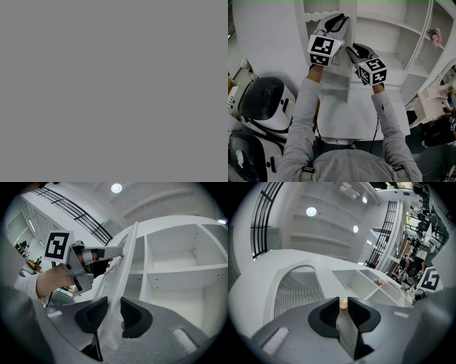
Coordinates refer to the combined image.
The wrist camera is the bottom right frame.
The camera sees the small round brass knob at pixel (344, 304) at a depth of 0.4 feet.
The camera sees the surface at (378, 297) at a depth of 1.3 feet.
Of the surface at (382, 262) and the surface at (346, 232), the lower depth value goes to the surface at (382, 262).
Comparing how far the surface at (332, 229) and the surface at (354, 245) are from the camera, the farther is the surface at (354, 245).
The surface at (385, 291) has a depth from the camera of 1.8 feet.
